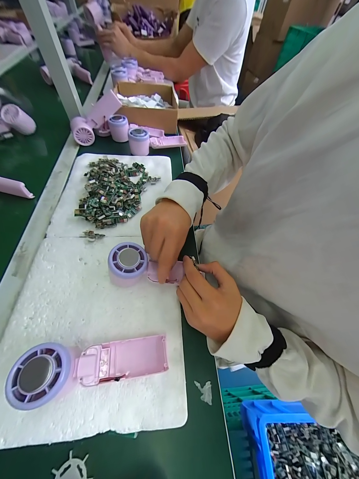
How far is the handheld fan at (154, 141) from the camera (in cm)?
49.7
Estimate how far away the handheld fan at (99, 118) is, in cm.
48.8
